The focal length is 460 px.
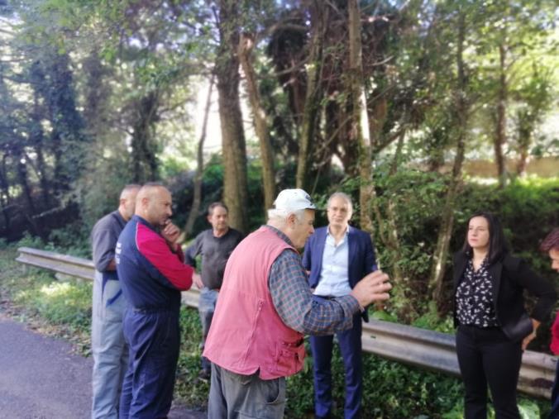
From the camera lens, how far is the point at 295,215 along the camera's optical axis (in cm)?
253

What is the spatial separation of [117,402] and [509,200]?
830cm

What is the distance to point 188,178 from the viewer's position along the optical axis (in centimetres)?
1333

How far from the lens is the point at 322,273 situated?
13.8 ft

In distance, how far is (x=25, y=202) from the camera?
39.5ft

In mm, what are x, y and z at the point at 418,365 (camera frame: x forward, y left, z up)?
(3986, -1205, -1352)

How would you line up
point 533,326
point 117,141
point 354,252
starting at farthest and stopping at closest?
1. point 117,141
2. point 354,252
3. point 533,326

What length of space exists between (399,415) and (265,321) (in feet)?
7.73

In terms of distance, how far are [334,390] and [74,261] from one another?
16.5 feet

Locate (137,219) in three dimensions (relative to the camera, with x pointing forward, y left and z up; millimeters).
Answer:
(3453, 1062, -74)

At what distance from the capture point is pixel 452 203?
6.44m

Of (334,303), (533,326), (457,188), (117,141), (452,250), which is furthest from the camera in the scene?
(117,141)

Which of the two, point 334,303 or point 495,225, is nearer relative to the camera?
point 334,303

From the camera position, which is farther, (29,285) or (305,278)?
(29,285)

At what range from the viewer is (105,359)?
398cm

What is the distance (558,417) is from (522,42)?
7167 mm

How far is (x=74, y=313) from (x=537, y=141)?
9.69 meters

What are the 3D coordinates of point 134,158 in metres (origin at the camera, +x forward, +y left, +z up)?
(11.61, 3.66, 1.29)

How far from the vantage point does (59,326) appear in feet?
20.5

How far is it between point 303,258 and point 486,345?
6.18ft

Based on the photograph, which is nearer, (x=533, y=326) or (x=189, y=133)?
(x=533, y=326)

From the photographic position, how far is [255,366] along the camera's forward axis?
7.71 ft

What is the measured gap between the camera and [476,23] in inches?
254
